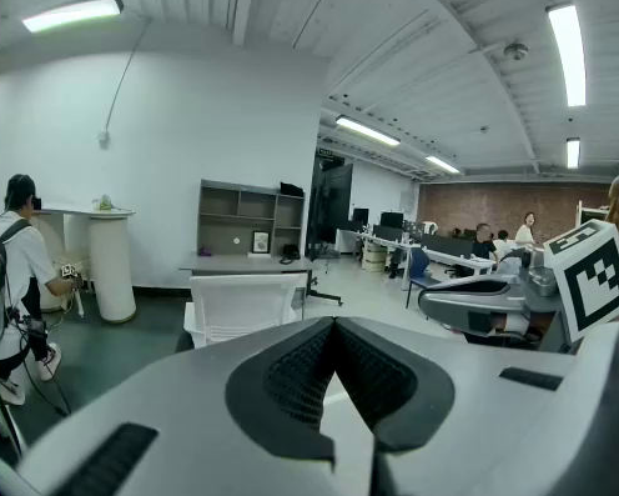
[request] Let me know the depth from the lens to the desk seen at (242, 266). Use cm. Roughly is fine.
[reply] 138 cm
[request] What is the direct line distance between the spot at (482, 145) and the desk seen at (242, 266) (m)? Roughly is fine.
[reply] 4.76 m
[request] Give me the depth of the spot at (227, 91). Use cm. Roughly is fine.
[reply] 131 cm
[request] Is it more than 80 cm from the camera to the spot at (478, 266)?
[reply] yes
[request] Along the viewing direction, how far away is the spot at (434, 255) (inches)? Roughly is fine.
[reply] 89 in
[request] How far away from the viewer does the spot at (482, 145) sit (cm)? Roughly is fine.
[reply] 256 cm
